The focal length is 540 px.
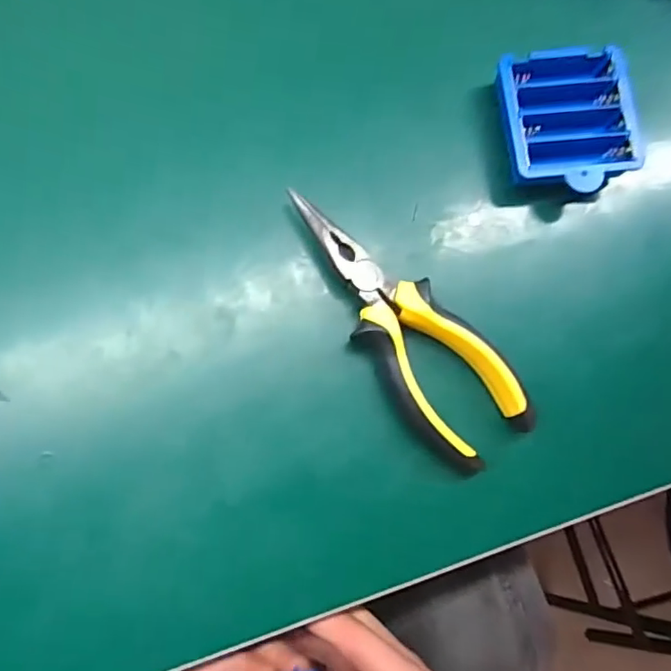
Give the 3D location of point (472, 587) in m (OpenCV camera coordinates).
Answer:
(0.096, 0.185, 0.406)

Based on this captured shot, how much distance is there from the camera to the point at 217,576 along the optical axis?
239 mm

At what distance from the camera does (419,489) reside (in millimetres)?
261

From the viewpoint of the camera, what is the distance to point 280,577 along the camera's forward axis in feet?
0.803

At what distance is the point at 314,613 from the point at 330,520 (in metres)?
0.041

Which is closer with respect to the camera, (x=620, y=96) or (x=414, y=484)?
(x=414, y=484)

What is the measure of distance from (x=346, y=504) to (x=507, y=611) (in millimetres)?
223

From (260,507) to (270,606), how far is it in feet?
0.144

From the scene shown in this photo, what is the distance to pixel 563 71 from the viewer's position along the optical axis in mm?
304

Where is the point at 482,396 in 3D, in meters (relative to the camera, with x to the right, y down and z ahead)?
(0.069, 0.030, 0.273)

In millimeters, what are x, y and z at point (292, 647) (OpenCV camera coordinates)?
(-23, 153, 261)

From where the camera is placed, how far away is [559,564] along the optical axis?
1.068 meters

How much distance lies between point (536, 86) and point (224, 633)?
0.312 meters

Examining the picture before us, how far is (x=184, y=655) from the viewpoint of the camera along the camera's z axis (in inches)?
9.05

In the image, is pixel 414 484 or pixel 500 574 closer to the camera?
pixel 414 484

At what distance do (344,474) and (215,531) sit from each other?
0.066 metres

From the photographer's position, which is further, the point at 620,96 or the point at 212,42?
the point at 212,42

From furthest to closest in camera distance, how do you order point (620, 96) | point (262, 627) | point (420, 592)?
point (420, 592) → point (620, 96) → point (262, 627)

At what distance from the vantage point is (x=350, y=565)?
0.251m

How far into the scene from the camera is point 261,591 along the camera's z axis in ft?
0.792

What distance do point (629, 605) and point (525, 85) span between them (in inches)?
33.04

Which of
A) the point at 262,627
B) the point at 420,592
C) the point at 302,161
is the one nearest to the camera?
the point at 262,627

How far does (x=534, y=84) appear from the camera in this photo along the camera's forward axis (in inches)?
11.82
